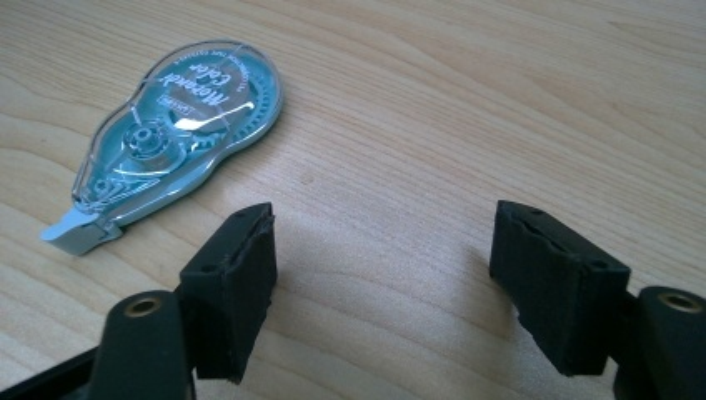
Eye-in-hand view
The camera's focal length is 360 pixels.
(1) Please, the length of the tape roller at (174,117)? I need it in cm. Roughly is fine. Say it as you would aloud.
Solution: nine centimetres
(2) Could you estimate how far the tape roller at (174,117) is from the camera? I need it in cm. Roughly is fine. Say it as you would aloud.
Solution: twelve centimetres
